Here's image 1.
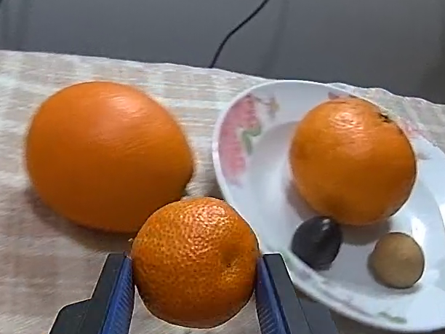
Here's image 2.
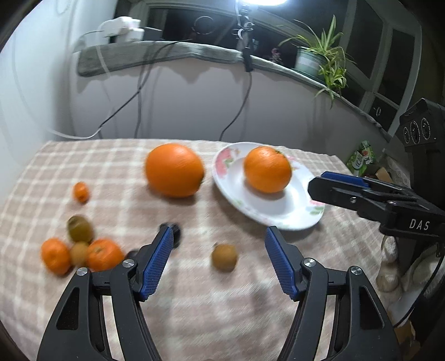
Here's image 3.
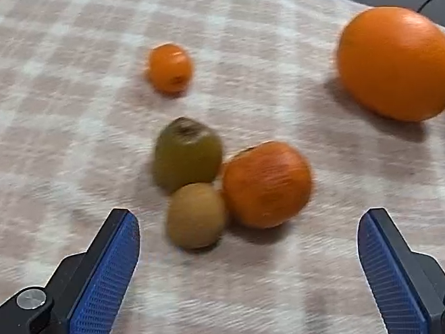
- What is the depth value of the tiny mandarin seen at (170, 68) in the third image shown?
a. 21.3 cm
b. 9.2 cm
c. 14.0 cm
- a. 21.3 cm
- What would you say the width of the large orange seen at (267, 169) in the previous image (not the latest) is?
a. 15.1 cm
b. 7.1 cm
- b. 7.1 cm
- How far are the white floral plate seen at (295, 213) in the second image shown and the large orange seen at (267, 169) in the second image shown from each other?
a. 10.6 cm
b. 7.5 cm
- b. 7.5 cm
